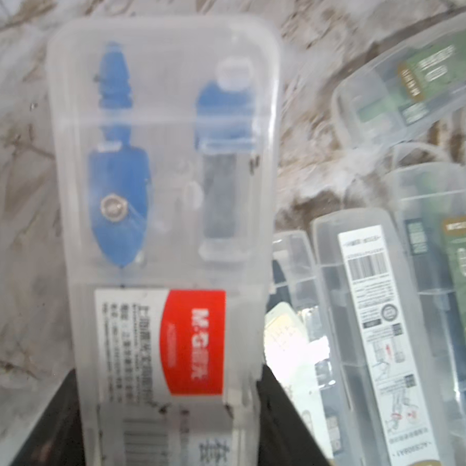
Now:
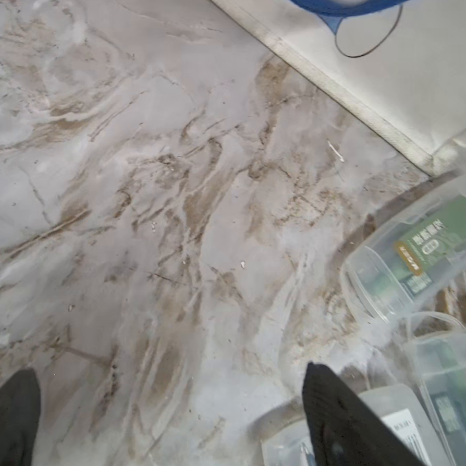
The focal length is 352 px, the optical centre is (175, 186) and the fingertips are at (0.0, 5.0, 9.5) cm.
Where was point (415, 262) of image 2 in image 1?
[416, 87]
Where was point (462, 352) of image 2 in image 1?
[444, 184]
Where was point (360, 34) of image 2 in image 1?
out of view
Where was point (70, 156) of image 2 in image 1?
out of view
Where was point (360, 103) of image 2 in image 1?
out of view
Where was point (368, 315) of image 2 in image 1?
[354, 144]
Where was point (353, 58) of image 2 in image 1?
out of view
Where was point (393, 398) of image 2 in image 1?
[366, 217]
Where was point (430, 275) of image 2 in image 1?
[428, 107]
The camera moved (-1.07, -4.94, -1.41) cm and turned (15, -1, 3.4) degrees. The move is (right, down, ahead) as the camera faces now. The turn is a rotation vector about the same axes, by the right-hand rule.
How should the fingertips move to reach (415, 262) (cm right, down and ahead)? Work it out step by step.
Same point in image 1: (416, 87)
Lens distortion: small, but non-square pixels can throw off triangulation
Estimated depth ≈ 21.1 cm
Right of the camera ≈ 14.4 cm
Down from the camera ≈ 4.2 cm
Offset = (right, down, depth) − fingertips = (14.4, 4.2, 21.1) − (0.0, 5.0, 9.5) = (14.4, -0.8, 11.6) cm
Between the fingers? no
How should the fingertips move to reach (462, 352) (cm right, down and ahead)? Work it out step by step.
Same point in image 1: (444, 184)
Lens distortion: small, but non-square pixels can throw off triangulation
Estimated depth ≈ 20.4 cm
Right of the camera ≈ 16.7 cm
Down from the camera ≈ 9.0 cm
Offset = (right, down, depth) − fingertips = (16.7, 9.0, 20.4) − (0.0, 5.0, 9.5) = (16.7, 4.0, 10.9) cm
Between the fingers? no
